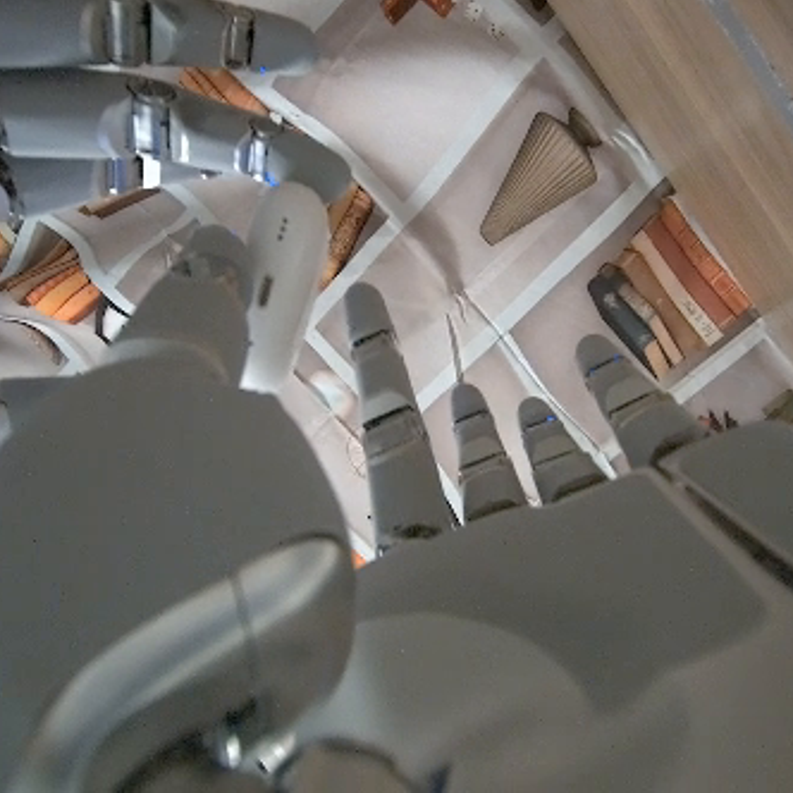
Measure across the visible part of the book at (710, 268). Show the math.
Actual span ≈ 12.0 cm
Opposite edges: (662, 206), (744, 312)
Span in the image = √((744 − 662)² + (312 − 206)²) = 134 px
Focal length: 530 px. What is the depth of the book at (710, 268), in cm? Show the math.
Distance from the camera = focal length × actual span / span in the image = 530 × 12.0 / 134 = 47.5 cm
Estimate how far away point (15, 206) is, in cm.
14.6
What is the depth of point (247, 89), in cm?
55.5
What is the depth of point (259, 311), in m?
0.14
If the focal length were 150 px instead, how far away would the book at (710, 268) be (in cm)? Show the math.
Distance from the camera = focal length × actual span / span in the image = 150 × 12.0 / 134 = 13.4 cm
